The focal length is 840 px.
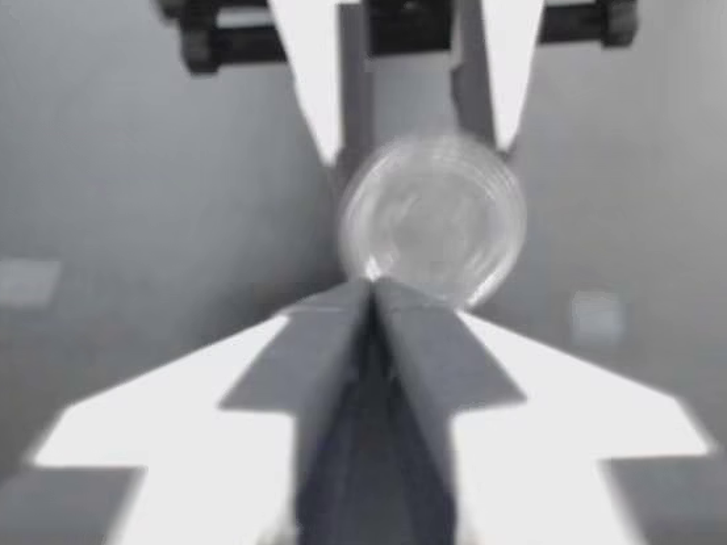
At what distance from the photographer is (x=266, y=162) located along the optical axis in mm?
353

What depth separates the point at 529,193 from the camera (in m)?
0.353

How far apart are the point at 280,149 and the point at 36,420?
0.147 meters

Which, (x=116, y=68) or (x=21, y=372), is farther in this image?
(x=116, y=68)

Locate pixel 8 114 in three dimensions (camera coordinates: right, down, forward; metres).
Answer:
(-0.151, -0.067, 0.359)

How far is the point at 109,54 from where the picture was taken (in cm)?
38.5

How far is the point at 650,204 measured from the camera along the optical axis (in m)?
0.354

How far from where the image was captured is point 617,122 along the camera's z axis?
1.253 feet

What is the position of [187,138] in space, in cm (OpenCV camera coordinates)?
(-7.5, -5.7, 35.8)

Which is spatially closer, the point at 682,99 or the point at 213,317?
the point at 213,317

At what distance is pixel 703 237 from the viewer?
346 mm

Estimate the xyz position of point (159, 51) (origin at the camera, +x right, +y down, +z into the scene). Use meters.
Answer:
(-0.094, -0.102, 0.388)

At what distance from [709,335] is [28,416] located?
0.247 meters

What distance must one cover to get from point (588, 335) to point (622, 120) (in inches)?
4.78

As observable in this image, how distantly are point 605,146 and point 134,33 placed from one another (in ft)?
0.735

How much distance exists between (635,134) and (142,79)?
0.224 meters

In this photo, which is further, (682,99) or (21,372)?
(682,99)

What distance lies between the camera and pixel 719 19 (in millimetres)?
432

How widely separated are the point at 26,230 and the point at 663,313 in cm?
24.7

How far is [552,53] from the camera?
0.406m

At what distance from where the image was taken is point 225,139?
359mm
